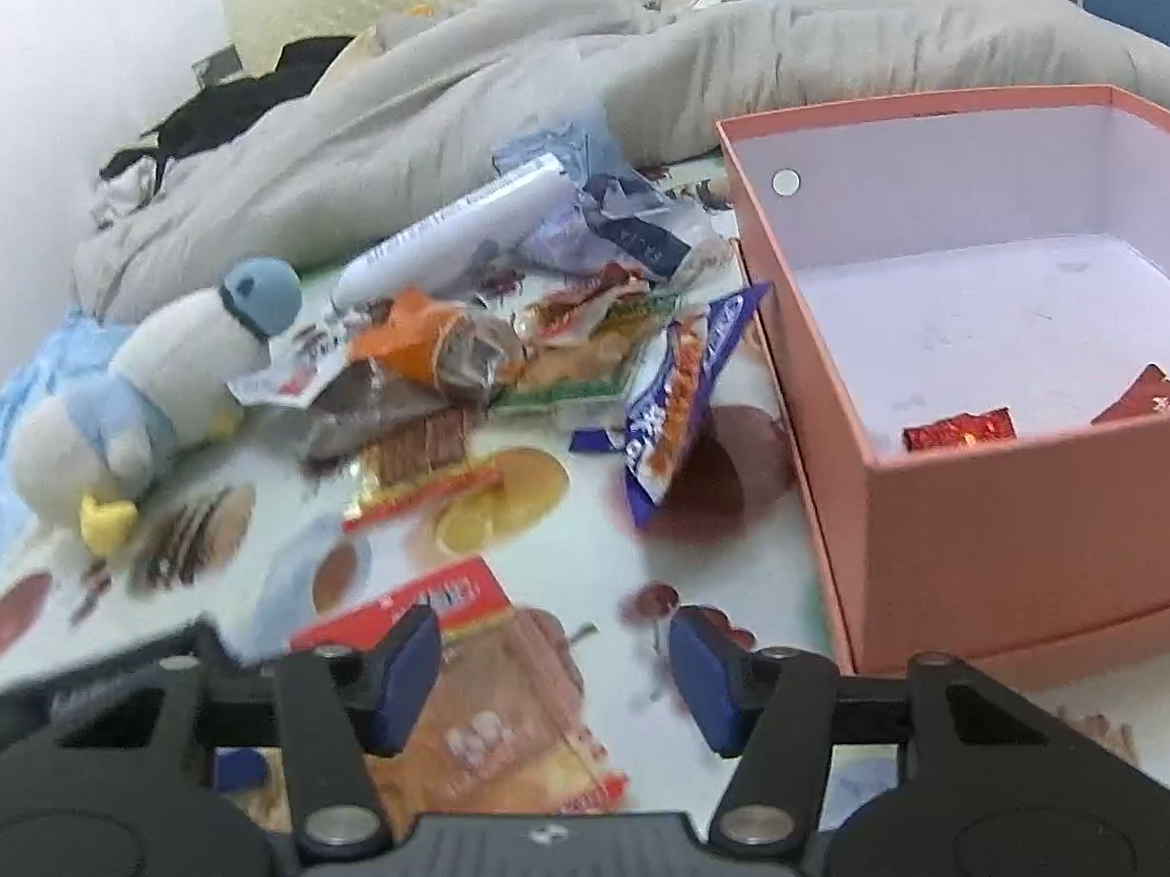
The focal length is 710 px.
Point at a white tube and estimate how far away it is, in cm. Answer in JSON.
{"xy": [495, 217], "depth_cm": 54.5}
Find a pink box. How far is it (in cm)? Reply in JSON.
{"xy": [967, 252], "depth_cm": 42.3}
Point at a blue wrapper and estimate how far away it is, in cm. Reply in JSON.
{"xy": [665, 419], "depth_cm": 31.0}
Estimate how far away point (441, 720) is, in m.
0.268
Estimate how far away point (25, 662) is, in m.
0.363
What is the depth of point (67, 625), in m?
0.386
